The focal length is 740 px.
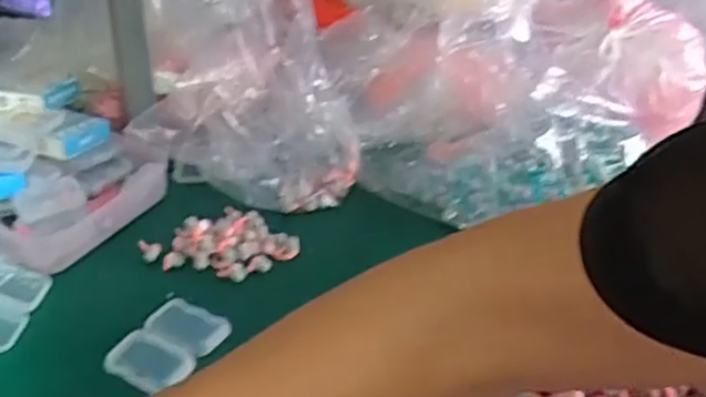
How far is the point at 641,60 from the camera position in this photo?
850 millimetres

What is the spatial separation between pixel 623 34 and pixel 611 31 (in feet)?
0.044

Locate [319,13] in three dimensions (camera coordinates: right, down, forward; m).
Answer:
(-0.044, -0.241, 0.964)

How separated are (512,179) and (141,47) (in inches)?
14.89

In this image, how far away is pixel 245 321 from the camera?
53.8 centimetres

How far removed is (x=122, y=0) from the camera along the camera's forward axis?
27.10 inches

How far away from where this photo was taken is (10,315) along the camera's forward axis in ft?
1.739

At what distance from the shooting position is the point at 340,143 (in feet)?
2.270

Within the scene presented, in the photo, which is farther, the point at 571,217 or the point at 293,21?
the point at 293,21

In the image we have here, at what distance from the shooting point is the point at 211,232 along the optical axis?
60.4 centimetres

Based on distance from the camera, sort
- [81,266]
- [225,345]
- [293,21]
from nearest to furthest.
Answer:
[225,345] < [81,266] < [293,21]

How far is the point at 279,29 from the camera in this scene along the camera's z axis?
0.668 meters

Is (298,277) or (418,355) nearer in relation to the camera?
(418,355)

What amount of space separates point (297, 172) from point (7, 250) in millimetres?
256

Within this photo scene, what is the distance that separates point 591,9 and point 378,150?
393 millimetres

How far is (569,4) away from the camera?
0.965 m

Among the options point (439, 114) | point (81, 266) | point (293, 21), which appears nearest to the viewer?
point (81, 266)

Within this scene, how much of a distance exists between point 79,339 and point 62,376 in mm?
31

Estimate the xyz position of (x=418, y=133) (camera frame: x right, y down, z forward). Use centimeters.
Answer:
(6.3, -6.4, 74.3)

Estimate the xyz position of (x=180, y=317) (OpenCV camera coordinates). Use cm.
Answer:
(-12.6, 8.7, 53.4)

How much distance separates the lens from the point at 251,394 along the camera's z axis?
326 millimetres

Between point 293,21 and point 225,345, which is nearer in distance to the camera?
point 225,345

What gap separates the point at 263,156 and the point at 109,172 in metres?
0.144
